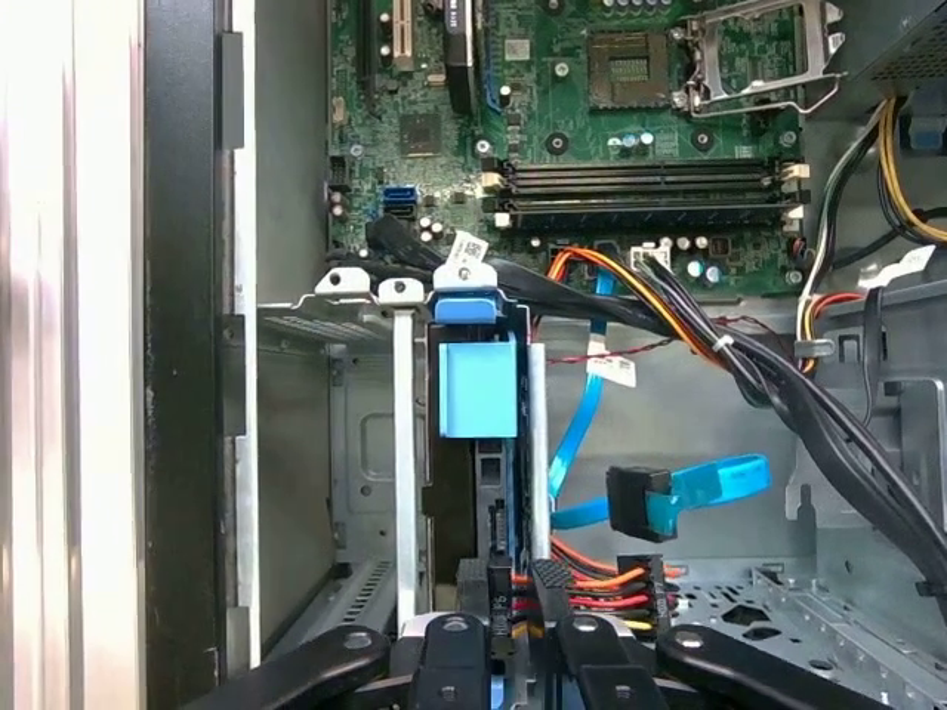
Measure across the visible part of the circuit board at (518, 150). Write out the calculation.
Physical span ≈ 24.1 cm
Opposite edges: (330, 150), (798, 150)
Span in pixels = 798 − 330 = 468 px
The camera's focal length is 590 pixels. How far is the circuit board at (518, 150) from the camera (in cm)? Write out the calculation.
Distance from the camera = focal length × physical span ÷ span in pixels = 590 × 24.1 ÷ 468 = 30.4 cm
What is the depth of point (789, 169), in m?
0.281
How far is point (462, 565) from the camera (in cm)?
15.3
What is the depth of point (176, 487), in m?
0.146
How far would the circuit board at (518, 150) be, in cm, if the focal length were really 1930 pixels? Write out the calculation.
Distance from the camera = focal length × physical span ÷ span in pixels = 1930 × 24.1 ÷ 468 = 99.4 cm
